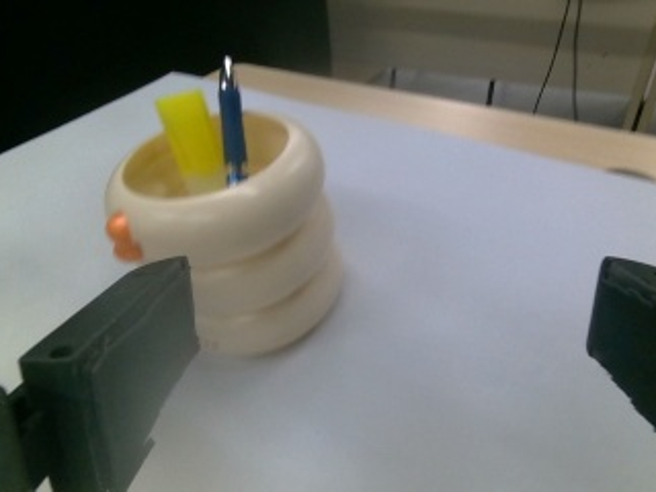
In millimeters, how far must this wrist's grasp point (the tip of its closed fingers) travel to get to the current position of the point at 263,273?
100

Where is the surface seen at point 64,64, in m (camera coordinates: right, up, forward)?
(-0.422, 0.291, 0.731)

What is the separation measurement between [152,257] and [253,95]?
364mm

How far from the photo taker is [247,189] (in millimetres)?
179

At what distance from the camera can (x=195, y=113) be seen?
22.0cm

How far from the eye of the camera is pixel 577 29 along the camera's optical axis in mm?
1183

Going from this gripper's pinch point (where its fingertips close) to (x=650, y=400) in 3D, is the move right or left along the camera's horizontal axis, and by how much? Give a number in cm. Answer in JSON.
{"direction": "right", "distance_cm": 4.2}

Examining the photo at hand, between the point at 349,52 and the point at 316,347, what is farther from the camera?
the point at 349,52

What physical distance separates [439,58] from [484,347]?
145.0 cm

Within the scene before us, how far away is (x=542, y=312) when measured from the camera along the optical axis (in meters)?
0.23

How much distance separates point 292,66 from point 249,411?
3.715 feet

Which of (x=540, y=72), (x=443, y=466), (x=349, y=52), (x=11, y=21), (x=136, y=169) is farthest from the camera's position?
(x=349, y=52)

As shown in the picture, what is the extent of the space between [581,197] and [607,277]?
23.7 cm

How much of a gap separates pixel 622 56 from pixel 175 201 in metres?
1.41

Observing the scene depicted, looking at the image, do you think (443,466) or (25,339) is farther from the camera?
(25,339)

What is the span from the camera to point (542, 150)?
375 mm

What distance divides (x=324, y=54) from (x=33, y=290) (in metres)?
1.19

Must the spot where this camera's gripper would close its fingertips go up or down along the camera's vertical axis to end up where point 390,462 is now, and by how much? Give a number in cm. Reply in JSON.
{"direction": "down", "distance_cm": 8.4}

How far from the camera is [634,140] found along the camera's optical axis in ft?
1.19

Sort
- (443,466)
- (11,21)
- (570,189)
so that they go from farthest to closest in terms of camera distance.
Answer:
(11,21), (570,189), (443,466)

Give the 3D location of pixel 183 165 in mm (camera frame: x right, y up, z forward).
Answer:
(-72, 40, 226)

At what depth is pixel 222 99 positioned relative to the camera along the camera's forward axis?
22.3 cm

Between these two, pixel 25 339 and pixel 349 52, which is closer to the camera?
pixel 25 339

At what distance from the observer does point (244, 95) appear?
0.51 m

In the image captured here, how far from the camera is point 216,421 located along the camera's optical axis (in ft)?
0.70

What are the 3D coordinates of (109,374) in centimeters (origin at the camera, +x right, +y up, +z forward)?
(-3.1, -1.9, 6.6)

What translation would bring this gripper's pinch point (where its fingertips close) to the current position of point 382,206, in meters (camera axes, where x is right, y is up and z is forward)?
(0.025, 0.035, 0.205)
